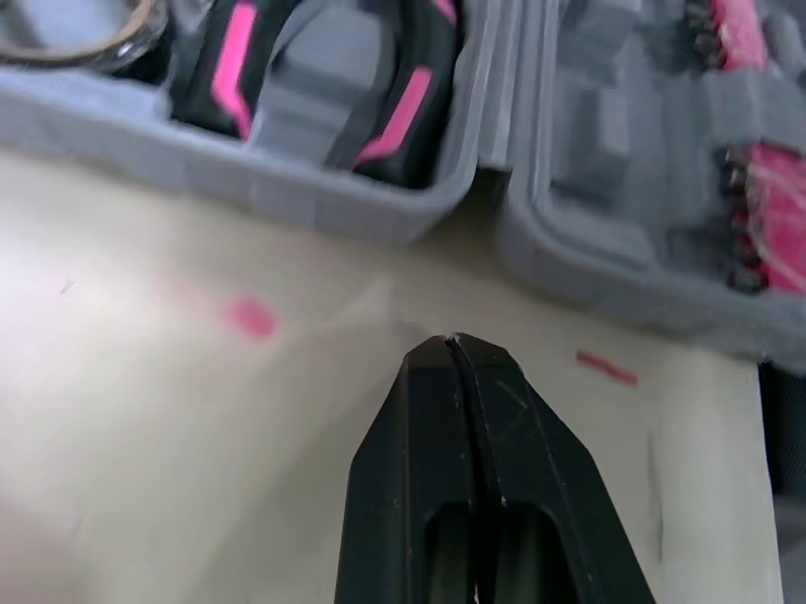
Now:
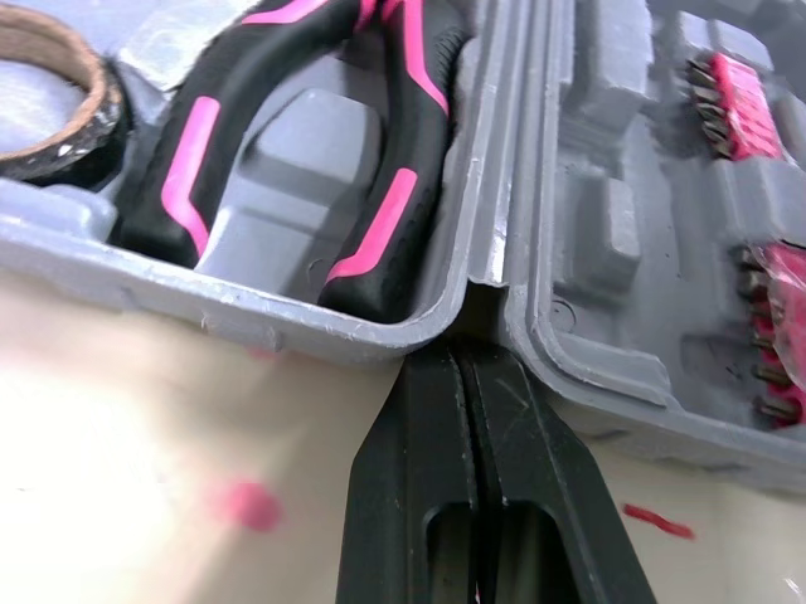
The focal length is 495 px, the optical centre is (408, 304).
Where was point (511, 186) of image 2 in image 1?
[514, 86]
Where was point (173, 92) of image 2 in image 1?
[209, 5]
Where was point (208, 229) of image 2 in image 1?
[251, 119]
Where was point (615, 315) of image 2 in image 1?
[606, 207]
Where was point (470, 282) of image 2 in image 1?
[479, 163]
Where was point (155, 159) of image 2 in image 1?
[202, 58]
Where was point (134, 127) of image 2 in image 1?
[176, 39]
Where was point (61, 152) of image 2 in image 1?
[120, 53]
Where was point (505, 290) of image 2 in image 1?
[509, 172]
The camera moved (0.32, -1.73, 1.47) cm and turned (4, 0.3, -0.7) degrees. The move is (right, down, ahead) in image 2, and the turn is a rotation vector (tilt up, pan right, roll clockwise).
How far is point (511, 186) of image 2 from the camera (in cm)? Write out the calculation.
Match in image 1: (514, 86)
Lens distortion: small
Corrected for the turn = (514, 86) rotated by (-4, -0.3, 0.7) degrees = (511, 128)
Shift in y = 128 - 186 = -58 px
Pixels from centre = 128 - 304 = -176 px
Depth = (focal length · move down - pixels from centre · move ahead) / shift = (495 · (-1.73) - (-176) · 1.47) / (-58) = (-856.35 - (-258.72)) / (-58) = -597.63 / (-58) = 10.3 cm
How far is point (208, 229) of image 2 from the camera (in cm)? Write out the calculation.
Match in image 1: (251, 119)
Lens distortion: small
Corrected for the turn = (251, 119) rotated by (-4, -0.3, 0.7) degrees = (254, 155)
Shift in y = 155 - 229 = -74 px
Pixels from centre = 155 - 304 = -149 px
Depth = (focal length · move down - pixels from centre · move ahead) / shift = (495 · (-1.73) - (-149) · 1.47) / (-74) = (-856.35 - (-219.03)) / (-74) = -637.32 / (-74) = 8.6 cm
